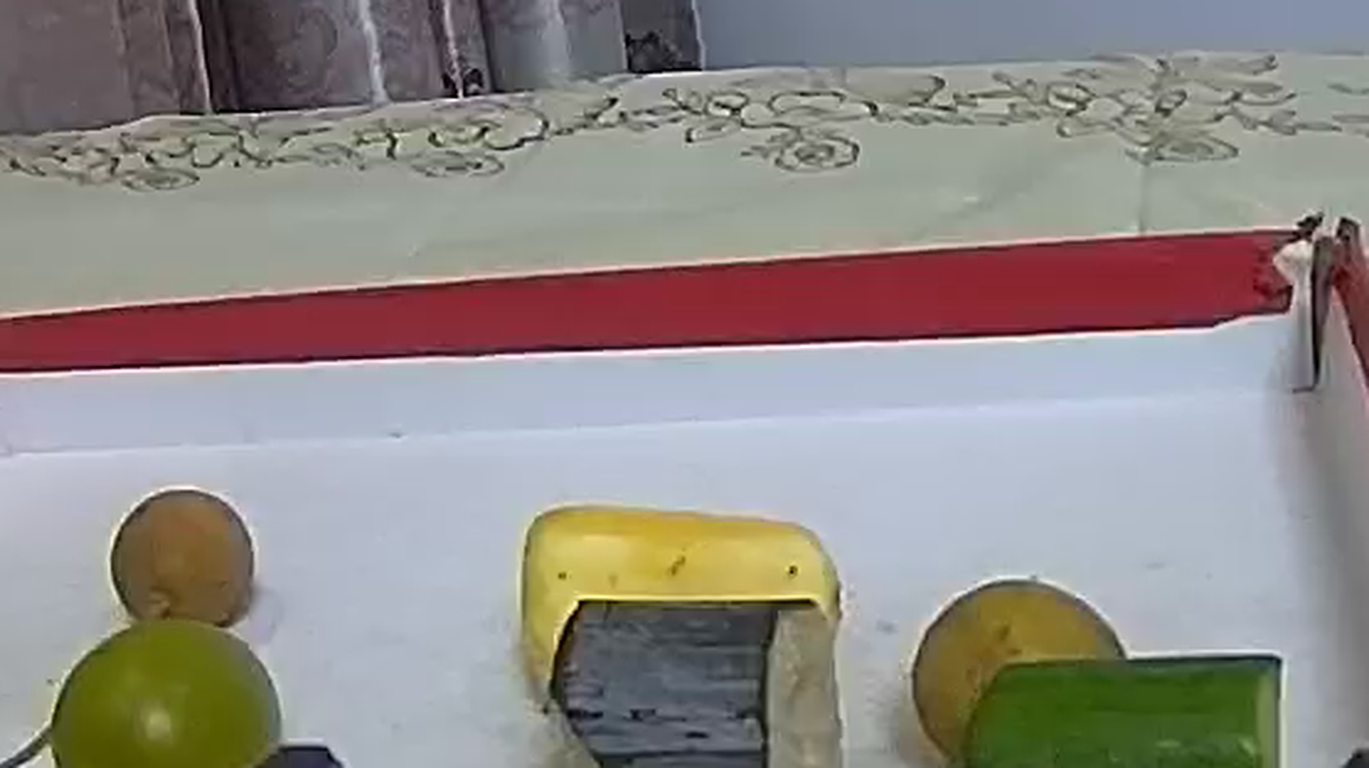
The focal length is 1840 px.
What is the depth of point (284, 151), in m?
0.645
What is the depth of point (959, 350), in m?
0.371
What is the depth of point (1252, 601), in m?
0.298
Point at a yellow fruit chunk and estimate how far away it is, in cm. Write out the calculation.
Pixel: (592, 552)
Opposite edges: (520, 605), (813, 536)
Size in the image = sqrt((813 - 520)**2 + (605 - 536)**2) = 301 px
Real size ~ 4.7 cm
Depth = focal length * real size / size in the image = 1840 * 4.7 / 301 = 28.7 cm
